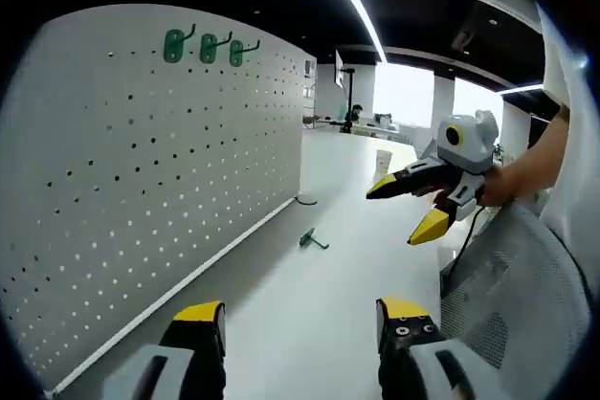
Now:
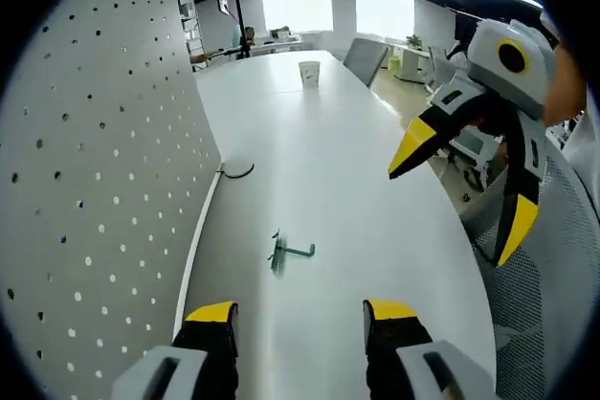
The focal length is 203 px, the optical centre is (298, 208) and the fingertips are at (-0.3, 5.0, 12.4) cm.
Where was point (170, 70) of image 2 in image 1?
[284, 115]
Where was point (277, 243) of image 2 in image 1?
[309, 234]
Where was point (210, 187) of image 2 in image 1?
[282, 203]
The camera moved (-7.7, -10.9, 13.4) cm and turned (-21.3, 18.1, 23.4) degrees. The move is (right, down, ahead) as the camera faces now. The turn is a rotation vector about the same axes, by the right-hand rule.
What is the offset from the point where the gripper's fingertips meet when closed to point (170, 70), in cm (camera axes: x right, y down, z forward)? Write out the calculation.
In image 1: (284, 115)
Lens distortion: too large to triangulate
Estimated depth ≈ 15.1 cm
Right of the camera ≈ -14.1 cm
Down from the camera ≈ -15.3 cm
Offset = (right, down, depth) - fingertips = (-14.1, -15.3, 15.1) - (-0.3, 5.0, 12.4) = (-13.8, -20.3, 2.7) cm
Between the fingers? no
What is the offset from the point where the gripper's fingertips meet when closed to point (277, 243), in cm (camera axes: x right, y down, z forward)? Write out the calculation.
In image 1: (309, 234)
Lens distortion: small
Without the rotation = (309, 234) rotated by (21.3, -18.1, -23.4) degrees = (238, 165)
Disparity in y = 165 - 243 = -78 px
Pixels from centre = 165 - 208 = -43 px
Depth = (focal length * move down - pixels from centre * move ahead) / disparity = (203 * (-10.9) - (-43) * 13.4) / (-78) = (-2212.7 - (-576.2)) / (-78) = -1636.5 / (-78) = 21.0 cm
Right of the camera = (x - centre x) * depth / focal length = (277 - 298) * 21.0 / 203 = -2.2 cm
Down from the camera = (y - centre y) * depth / focal length = (243 - 208) * 21.0 / 203 = 3.6 cm
Offset = (right, down, depth) - fingertips = (-2.2, 3.6, 21.0) - (-0.3, 5.0, 12.4) = (-1.9, -1.4, 8.6) cm
Between the fingers? no
